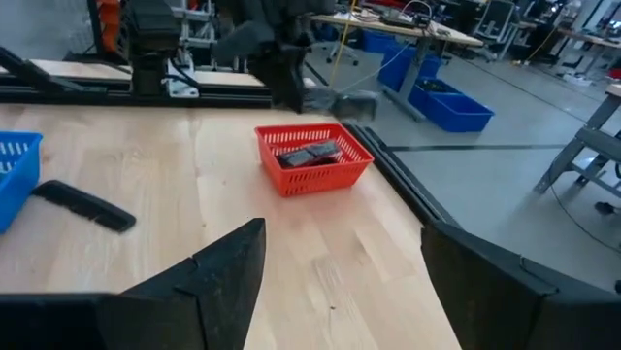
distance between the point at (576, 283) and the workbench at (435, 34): 2807 millimeters.
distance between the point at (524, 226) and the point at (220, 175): 2142 millimeters.
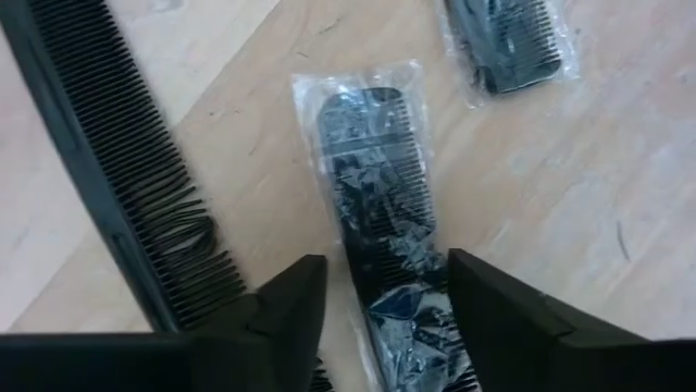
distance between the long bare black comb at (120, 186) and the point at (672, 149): 154 millimeters.
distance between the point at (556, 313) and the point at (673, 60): 84 millimeters.
